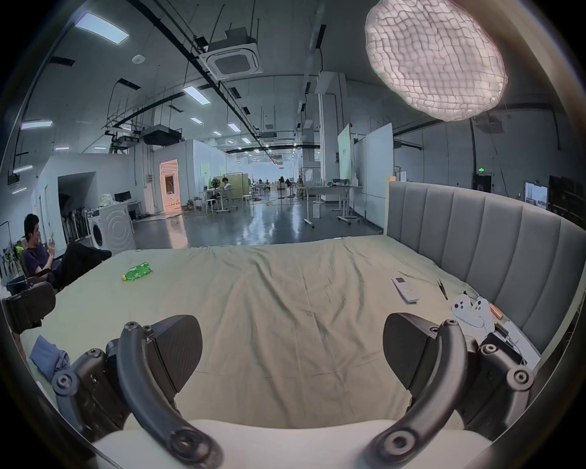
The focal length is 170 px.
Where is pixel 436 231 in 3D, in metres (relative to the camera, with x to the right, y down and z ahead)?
(0.632, -0.016, 0.595)

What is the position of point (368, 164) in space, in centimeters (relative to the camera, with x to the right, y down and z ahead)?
(149.0, -139.2, 303.1)

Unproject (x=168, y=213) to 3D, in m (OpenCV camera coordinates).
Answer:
(-4.792, -0.803, 5.518)

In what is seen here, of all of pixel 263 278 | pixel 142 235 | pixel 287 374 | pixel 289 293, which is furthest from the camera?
pixel 142 235

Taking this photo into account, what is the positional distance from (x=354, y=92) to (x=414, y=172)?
490.1cm

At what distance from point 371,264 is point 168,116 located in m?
8.070

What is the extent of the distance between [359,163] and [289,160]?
4.049 metres

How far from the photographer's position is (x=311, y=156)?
21.990 ft

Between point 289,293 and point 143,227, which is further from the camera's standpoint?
point 143,227

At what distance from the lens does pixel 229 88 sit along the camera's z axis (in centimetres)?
469.8

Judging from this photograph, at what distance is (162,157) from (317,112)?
6655 millimetres

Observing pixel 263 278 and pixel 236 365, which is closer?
pixel 236 365

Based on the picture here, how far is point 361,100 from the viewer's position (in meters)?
5.392

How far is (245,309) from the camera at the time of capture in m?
0.469

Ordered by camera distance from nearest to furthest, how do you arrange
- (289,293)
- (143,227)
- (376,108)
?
(289,293) → (143,227) → (376,108)

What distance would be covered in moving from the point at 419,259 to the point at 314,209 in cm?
314.0

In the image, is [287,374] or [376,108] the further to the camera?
[376,108]

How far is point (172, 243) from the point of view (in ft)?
8.910

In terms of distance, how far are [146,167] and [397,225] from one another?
8263 mm

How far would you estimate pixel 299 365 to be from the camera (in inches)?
11.54

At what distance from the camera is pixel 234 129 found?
6.268m

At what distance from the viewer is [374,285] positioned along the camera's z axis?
21.58 inches

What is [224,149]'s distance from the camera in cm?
673.0
